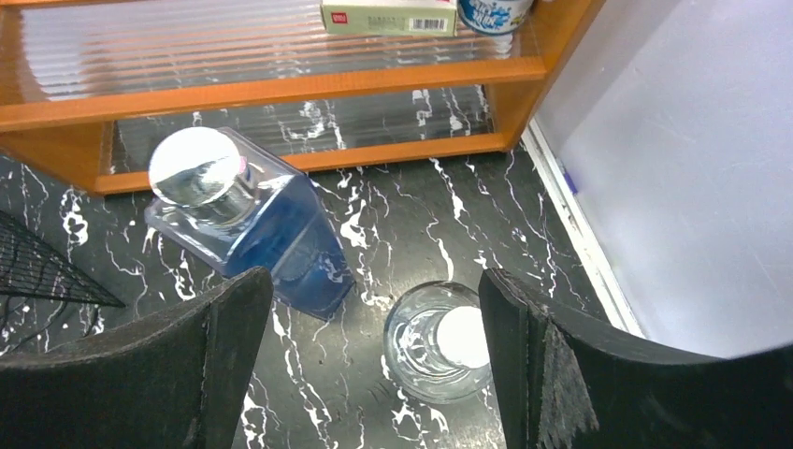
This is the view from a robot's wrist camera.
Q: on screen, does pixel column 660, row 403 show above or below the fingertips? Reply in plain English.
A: In the picture, pixel column 660, row 403 is below the fingertips.
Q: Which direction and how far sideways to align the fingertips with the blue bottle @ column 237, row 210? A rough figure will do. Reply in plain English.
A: Around 6 cm to the left.
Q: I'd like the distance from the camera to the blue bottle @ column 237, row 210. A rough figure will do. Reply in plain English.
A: Maybe 16 cm.
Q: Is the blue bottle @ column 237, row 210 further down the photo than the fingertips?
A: No.
